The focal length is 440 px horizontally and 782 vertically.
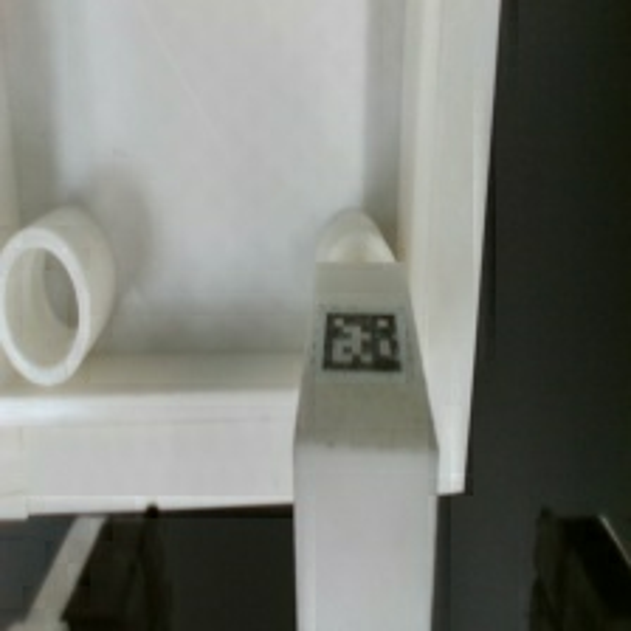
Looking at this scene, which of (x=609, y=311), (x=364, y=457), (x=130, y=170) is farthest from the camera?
(x=609, y=311)

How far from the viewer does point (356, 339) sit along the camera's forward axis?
0.395ft

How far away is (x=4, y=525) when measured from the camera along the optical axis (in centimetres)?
19.8

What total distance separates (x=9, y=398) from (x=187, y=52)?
97 mm

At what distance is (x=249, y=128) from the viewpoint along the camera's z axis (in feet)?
0.584

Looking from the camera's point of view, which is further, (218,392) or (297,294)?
(297,294)

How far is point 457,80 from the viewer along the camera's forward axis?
15.7 centimetres

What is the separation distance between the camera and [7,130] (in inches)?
6.68

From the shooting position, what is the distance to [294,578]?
21.5 cm

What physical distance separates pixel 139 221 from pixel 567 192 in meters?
0.182

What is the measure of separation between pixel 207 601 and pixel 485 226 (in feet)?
0.528

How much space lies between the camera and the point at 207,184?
0.591ft

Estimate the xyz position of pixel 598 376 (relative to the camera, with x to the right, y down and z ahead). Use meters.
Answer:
(0.132, 0.017, 0.211)

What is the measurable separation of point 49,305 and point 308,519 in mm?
135

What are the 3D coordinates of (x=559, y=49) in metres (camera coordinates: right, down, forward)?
(0.100, -0.061, 0.186)

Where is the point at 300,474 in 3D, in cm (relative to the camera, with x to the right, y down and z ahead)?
(-0.4, 2.0, 9.5)

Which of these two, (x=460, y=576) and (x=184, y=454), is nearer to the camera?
(x=184, y=454)

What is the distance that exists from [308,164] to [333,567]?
0.107m

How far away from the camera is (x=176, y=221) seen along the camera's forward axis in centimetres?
18.1

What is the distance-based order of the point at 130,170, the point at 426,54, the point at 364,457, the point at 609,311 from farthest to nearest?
the point at 609,311 → the point at 130,170 → the point at 426,54 → the point at 364,457

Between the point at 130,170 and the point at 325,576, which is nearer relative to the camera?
the point at 325,576

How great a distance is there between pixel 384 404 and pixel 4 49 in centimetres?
16.2

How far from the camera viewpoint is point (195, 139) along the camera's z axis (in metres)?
0.177
